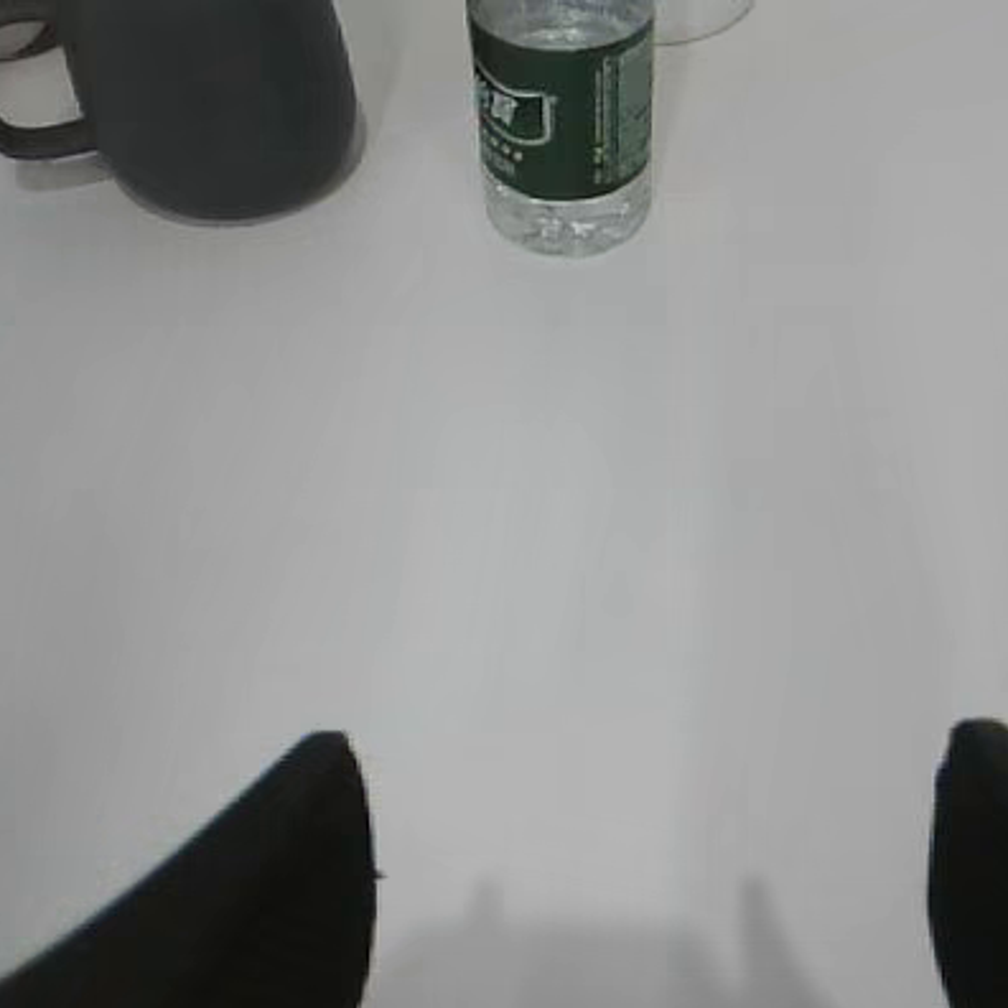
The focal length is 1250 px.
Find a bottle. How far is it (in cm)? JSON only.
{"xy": [561, 64], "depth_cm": 36.0}
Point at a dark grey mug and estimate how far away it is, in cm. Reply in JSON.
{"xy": [217, 103], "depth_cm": 38.1}
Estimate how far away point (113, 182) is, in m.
0.430
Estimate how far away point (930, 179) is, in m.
0.445
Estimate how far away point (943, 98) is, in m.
0.474
